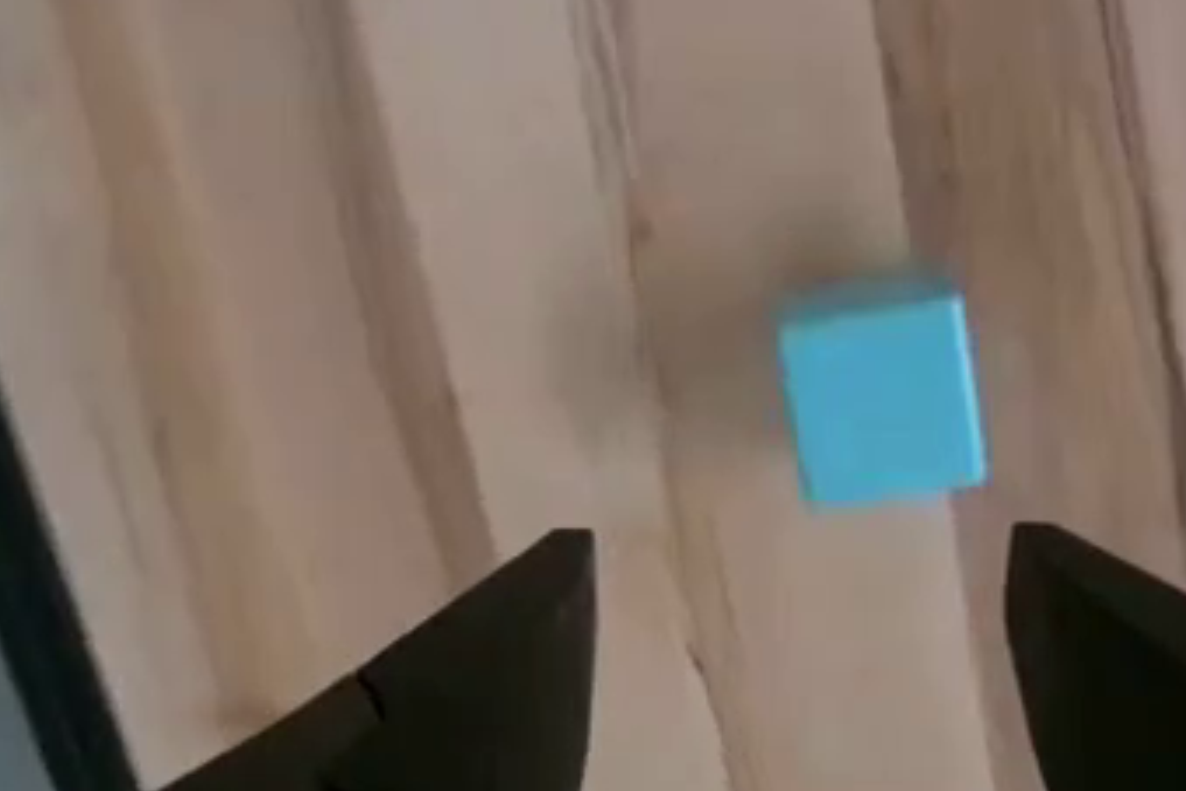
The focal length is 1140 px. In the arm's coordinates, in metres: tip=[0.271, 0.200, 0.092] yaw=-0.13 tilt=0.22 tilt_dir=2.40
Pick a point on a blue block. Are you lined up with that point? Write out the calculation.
Blue block: at (876, 341)
Spot straight below the gripper: (861, 395)
Error right in the image ≈ 0.002 m
Error up in the image ≈ 0.008 m
Image right, in the arm's axes = (cos(yaw), sin(yaw)) = (cos(-0.13), sin(-0.13)) = (0.992, -0.130)
Image up, in the arm's axes = (-sin(yaw), cos(yaw)) = (0.130, 0.992)
Move = error right × image right + error up × image up = 0.002 × (0.992, -0.130) + 0.008 × (0.130, 0.992) = (0.003, 0.008) m
Target = tip + move = (0.271, 0.200) + (0.003, 0.008) = (0.274, 0.208) m
Distance to move = √(0.003² + 0.008²) = 0.009 m
Lined up (within 0.02 m)? 0.009 < 0.02, so yes
